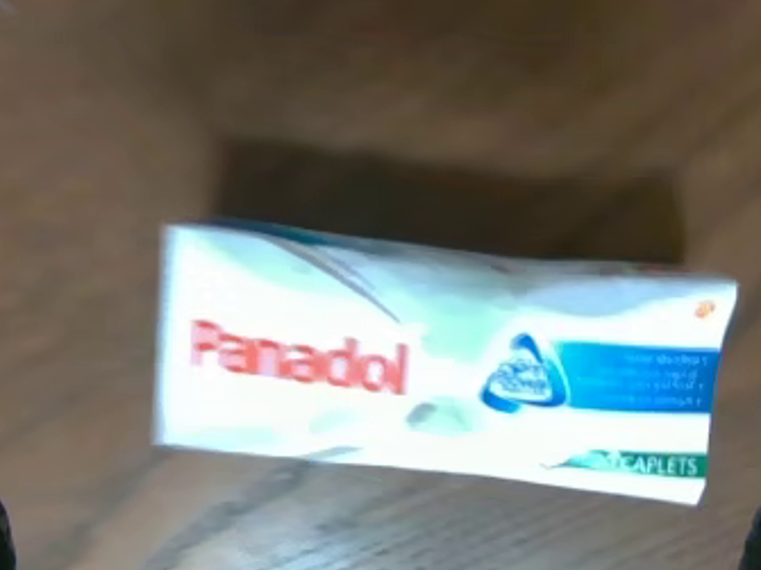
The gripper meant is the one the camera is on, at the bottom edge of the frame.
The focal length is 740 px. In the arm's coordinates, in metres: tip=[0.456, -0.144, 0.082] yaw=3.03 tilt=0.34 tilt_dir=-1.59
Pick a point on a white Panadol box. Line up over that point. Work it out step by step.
White Panadol box: pixel (373, 353)
Where the gripper would land: (385, 428)
Error right in the image ≈ -0.003 m
Error up in the image ≈ 0.017 m
Image right, in the arm's axes = (cos(yaw), sin(yaw)) = (cos(3.03), sin(3.03)) = (-0.994, 0.111)
Image up, in the arm's axes = (-sin(yaw), cos(yaw)) = (-0.111, -0.994)
Move = error right × image right + error up × image up = -0.003 × (-0.994, 0.111) + 0.017 × (-0.111, -0.994) = (0.001, -0.017) m
New position = tip + move = (0.456, -0.144) + (0.001, -0.017) = (0.457, -0.161) m
Distance to move = √(0.001² + (-0.017)²) = 0.017 m
Lined up before moving (within 0.02 m)? 0.017 < 0.02, so yes
